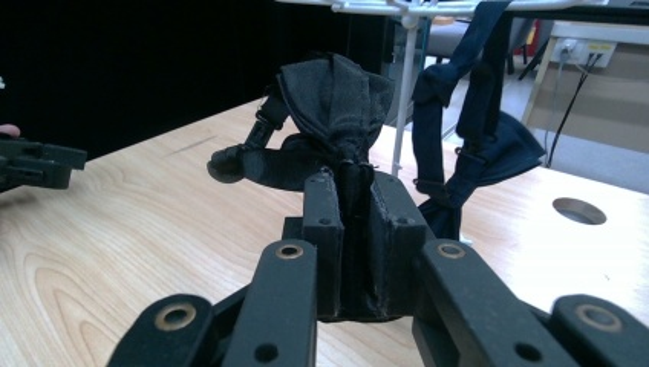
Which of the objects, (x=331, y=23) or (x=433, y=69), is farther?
(x=331, y=23)

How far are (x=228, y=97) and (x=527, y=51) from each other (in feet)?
11.55

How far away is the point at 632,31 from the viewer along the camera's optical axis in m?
1.04

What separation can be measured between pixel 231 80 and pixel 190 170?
992 mm

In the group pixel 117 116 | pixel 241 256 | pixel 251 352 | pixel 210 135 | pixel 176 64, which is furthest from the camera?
pixel 176 64

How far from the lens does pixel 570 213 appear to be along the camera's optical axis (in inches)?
14.01

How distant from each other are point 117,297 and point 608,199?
20.05 inches

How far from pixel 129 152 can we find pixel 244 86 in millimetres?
981

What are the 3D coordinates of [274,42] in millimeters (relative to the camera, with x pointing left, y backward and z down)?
(196, -1326, -564)

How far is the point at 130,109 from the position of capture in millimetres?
1027

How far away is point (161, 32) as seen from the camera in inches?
40.43

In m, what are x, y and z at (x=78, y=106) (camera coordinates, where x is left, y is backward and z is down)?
(0.672, -0.905, -0.211)

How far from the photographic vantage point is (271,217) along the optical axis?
35.0 centimetres

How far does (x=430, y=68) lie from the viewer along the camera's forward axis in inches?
6.67

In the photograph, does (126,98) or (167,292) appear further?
(126,98)

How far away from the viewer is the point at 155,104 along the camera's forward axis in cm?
108.8

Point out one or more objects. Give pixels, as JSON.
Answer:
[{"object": "dark blue bow tie", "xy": [478, 146]}, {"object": "black bow tie", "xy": [329, 100]}]

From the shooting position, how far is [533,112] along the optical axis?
1307mm
